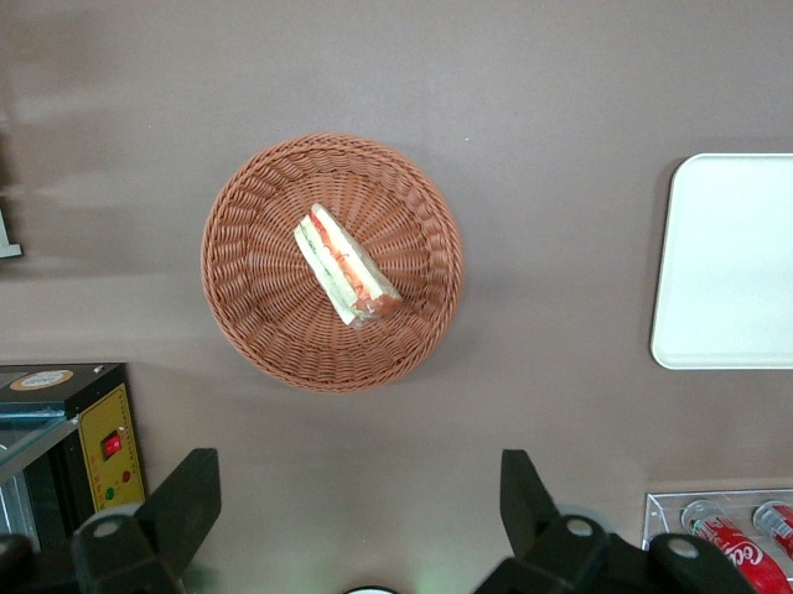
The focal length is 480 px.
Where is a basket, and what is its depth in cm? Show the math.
Pixel: (262, 335)
Endpoints: (239, 170), (425, 357)
Size in pixels = √((425 - 239)² + (357 - 170)²) = 264 px
Real size ≈ 29.0 cm
Distance from the camera = focal length × real size / size in pixels = 480 × 29.0 / 264 = 52.7 cm
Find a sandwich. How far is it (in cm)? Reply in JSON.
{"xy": [348, 265], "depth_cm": 49.0}
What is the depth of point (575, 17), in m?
0.52
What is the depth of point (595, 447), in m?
0.65
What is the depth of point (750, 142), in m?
0.55
